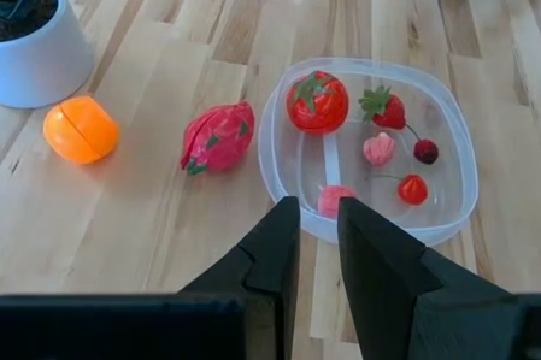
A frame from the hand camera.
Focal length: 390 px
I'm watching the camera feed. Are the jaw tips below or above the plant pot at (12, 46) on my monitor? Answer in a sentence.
The jaw tips appear below the plant pot at (12, 46) in the shot.
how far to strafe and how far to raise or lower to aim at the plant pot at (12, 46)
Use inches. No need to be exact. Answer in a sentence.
The horizontal and vertical correction to target the plant pot is 9 inches left and 1 inch up.
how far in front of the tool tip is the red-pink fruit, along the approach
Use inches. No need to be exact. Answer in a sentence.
In the gripper's forward direction, the gap from the tips to the red-pink fruit measures 8 inches.
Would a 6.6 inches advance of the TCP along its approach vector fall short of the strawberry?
Yes
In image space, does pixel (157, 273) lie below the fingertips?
Yes.
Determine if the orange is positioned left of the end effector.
Yes
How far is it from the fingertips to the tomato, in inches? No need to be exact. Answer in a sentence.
Measured from the fingertips, the tomato is 9 inches away.
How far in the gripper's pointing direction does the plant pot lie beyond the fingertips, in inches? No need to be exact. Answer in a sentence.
The approach-axis offset between the TCP and the plant pot is 9 inches.
